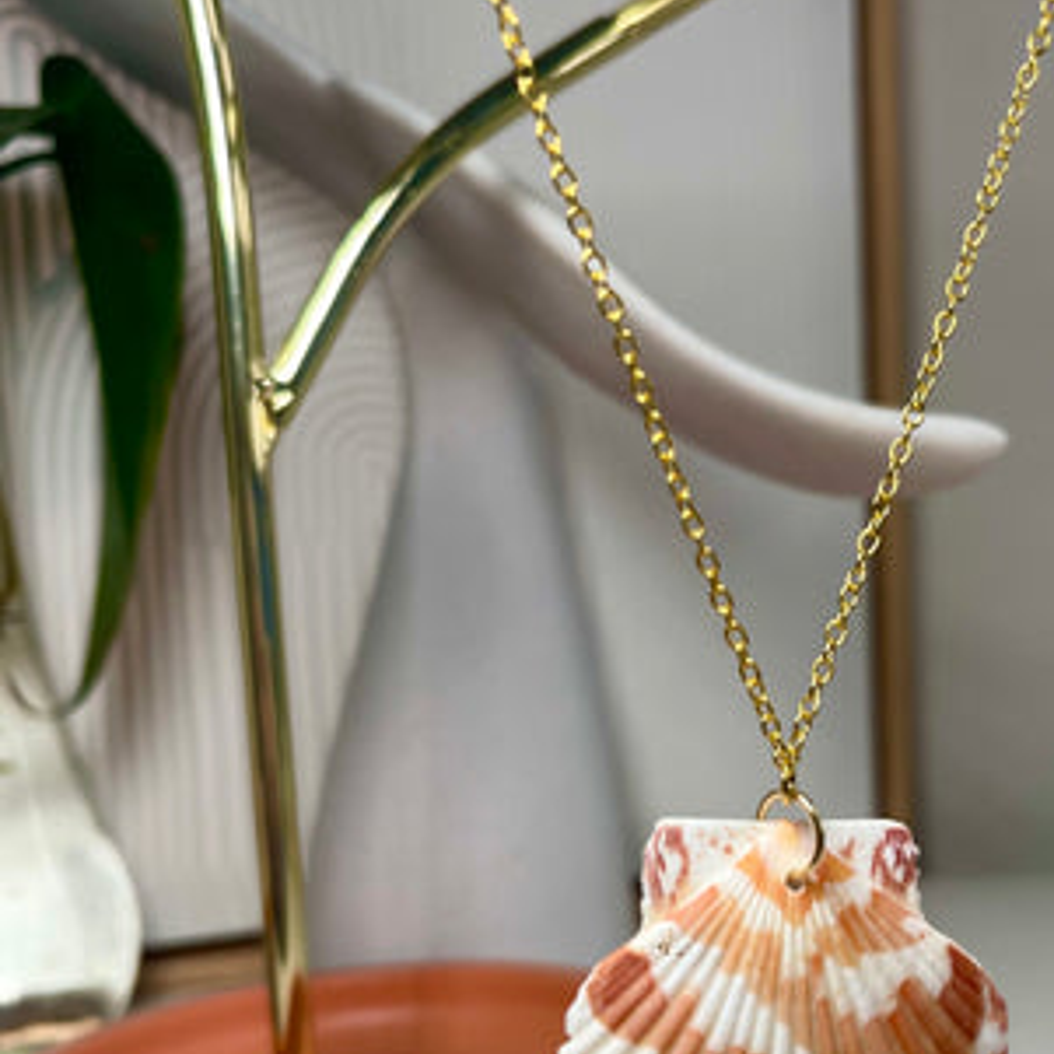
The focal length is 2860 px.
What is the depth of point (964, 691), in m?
0.477
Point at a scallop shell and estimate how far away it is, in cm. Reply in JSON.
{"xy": [782, 1045], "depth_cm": 26.8}
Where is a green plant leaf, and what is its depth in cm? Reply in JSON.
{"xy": [120, 309], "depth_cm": 39.6}
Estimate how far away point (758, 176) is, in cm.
44.5
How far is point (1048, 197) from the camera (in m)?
0.453
